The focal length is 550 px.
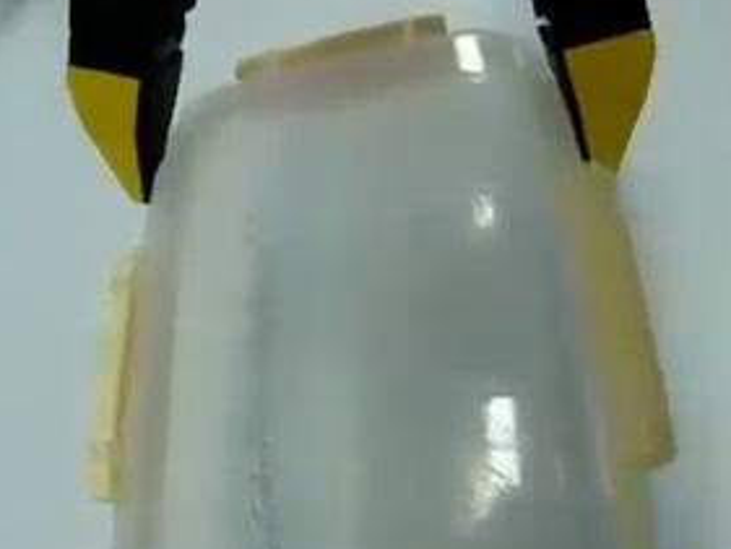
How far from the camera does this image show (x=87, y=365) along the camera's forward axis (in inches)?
8.49

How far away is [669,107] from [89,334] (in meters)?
0.266

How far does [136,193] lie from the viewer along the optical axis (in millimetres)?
151

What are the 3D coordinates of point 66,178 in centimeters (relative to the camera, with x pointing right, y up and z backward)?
(-17.1, 5.9, -28.1)

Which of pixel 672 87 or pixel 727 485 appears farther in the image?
pixel 672 87

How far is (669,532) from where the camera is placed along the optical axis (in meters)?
0.131

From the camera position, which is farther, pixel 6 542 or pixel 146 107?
pixel 6 542

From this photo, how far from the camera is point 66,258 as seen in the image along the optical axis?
250 mm

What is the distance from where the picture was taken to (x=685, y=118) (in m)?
0.193

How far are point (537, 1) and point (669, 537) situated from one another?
0.146 m

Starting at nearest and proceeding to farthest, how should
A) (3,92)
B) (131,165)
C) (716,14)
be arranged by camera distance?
(131,165) < (716,14) < (3,92)

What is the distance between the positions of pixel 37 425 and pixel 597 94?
9.68 inches

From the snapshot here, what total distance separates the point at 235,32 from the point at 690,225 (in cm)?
25.8

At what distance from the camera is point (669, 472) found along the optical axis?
13.9cm

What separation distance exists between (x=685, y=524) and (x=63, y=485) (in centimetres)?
23.0

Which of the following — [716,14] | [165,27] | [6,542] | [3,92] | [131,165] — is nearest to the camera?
[165,27]

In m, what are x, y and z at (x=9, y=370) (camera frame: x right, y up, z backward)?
(-0.177, -0.043, -0.230)

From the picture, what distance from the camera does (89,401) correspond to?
0.207 m

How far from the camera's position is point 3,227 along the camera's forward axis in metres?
0.283

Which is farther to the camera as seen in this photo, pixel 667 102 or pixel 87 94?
pixel 667 102

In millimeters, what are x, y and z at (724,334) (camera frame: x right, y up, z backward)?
(117, -17, -153)

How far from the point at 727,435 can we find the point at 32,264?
318 millimetres

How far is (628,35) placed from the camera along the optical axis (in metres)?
0.101
